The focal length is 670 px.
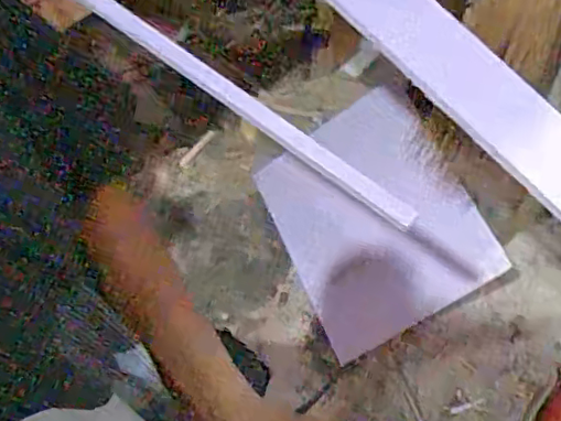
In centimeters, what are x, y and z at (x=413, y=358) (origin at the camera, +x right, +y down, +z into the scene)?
(29.0, 32.2, 144.6)

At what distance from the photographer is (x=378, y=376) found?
1432mm

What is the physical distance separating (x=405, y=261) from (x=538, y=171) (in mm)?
663

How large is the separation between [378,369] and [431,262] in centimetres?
26.3

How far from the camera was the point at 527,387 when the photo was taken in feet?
4.620

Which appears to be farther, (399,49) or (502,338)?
(502,338)

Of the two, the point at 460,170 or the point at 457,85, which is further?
the point at 460,170

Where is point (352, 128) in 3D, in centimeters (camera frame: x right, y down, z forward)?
(15.7, -17.9, 145.5)

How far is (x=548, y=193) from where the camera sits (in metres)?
0.756

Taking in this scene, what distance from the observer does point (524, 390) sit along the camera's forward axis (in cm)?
140.3

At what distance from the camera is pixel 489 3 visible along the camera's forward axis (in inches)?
37.93

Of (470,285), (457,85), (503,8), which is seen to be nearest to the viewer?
(457,85)

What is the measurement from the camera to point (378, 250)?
1.426 m

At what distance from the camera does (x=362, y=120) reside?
1451 millimetres

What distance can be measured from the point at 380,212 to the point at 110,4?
754mm

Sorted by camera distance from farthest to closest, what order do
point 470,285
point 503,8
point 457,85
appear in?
point 470,285 > point 503,8 > point 457,85

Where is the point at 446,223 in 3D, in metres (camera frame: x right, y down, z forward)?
(0.347, 0.026, 1.385)

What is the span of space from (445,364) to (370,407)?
0.188 m

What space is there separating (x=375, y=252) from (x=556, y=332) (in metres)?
0.442

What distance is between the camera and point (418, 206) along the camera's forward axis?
140.2 cm

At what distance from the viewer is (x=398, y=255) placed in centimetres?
141.1

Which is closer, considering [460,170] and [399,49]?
[399,49]

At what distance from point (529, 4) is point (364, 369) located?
83.0 centimetres
